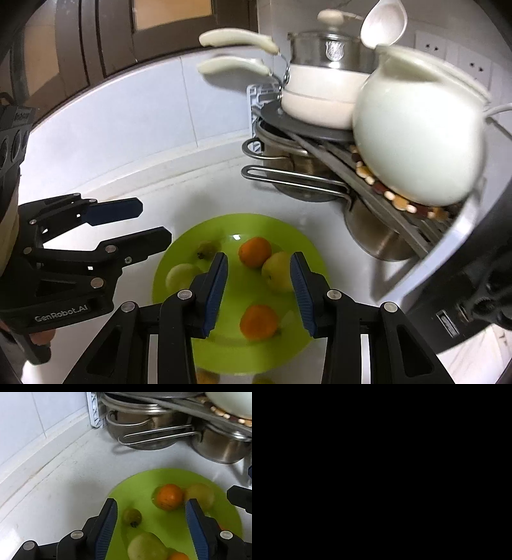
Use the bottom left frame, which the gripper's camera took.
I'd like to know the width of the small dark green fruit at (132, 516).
Just about 2.8 cm.

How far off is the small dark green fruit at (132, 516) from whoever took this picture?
23.3 cm, roughly.

